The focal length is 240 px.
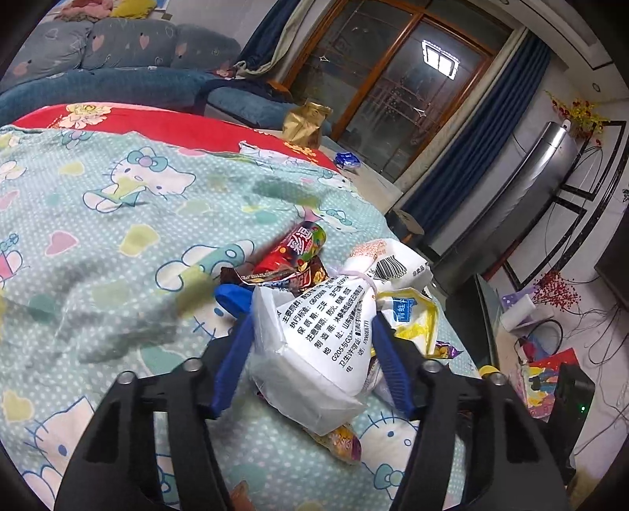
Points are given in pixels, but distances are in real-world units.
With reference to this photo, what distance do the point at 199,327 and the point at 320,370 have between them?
0.092 meters

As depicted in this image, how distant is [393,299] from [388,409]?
3.95 inches

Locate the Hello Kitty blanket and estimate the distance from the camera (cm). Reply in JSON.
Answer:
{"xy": [118, 236], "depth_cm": 14.1}

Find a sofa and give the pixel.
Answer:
(118, 51)

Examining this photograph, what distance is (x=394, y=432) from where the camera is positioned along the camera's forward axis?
14.9 centimetres

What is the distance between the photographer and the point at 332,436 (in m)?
0.113

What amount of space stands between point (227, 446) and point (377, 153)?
8.290ft

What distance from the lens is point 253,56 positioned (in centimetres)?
172.8

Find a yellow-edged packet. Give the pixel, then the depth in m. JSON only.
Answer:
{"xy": [413, 318], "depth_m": 0.141}

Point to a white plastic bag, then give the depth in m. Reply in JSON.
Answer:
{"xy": [315, 342], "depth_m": 0.095}

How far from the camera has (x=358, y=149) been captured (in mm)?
2290

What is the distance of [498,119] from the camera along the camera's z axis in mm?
1278

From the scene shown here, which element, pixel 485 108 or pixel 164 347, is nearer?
pixel 164 347

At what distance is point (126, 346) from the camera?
9.8 centimetres

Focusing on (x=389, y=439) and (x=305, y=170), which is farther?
(x=305, y=170)

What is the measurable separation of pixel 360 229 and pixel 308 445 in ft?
0.933

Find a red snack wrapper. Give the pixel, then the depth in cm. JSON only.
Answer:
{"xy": [295, 252], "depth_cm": 20.8}

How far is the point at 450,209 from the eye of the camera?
5.957 feet

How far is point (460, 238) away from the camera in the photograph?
1684 mm

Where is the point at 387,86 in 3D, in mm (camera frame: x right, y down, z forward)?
(736, -1707, 1865)

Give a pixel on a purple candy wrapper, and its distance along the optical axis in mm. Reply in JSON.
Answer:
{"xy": [344, 444], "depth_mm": 111}

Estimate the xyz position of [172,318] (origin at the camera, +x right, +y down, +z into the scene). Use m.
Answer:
(-0.084, 0.036, 0.124)

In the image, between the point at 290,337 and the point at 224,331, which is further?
the point at 224,331
